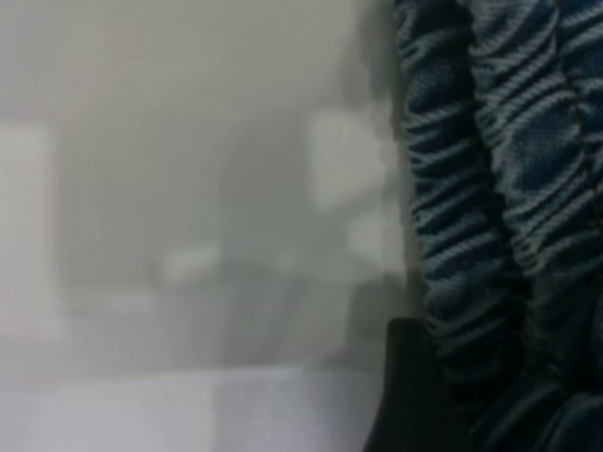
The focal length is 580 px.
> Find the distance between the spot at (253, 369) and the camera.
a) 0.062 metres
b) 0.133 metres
b
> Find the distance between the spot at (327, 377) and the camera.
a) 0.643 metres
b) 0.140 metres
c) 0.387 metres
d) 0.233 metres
b
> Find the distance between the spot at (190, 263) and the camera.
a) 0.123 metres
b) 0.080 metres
a
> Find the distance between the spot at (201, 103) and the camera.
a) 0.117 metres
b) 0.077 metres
a
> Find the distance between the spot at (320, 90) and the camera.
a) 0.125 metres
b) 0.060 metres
a
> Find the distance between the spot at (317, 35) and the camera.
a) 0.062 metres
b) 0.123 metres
b
